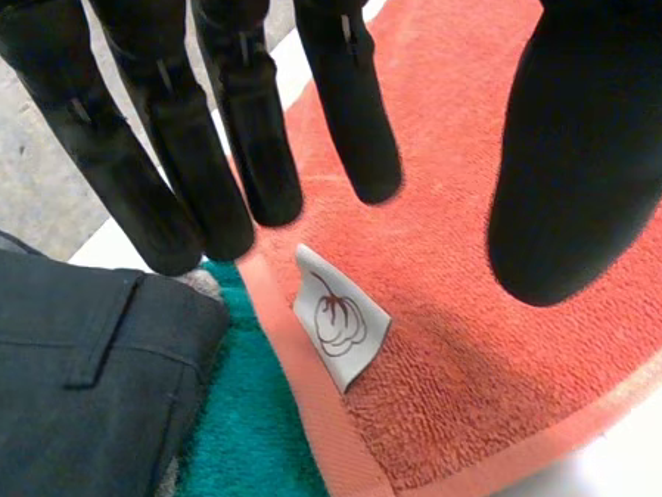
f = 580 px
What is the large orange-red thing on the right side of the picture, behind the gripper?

It is a towel with a fuzzy, looped surface.

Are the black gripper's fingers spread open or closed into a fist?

Spread open

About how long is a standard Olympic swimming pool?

A standard Olympic swimming pool is 50 metres long.

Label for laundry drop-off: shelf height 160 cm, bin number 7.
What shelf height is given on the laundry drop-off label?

The shelf height given is 160 cm.

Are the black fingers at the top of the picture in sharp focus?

No, the black fingers look somewhat soft and blurry at their edges.

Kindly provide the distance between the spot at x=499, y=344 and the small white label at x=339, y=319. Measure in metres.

0.057 meters

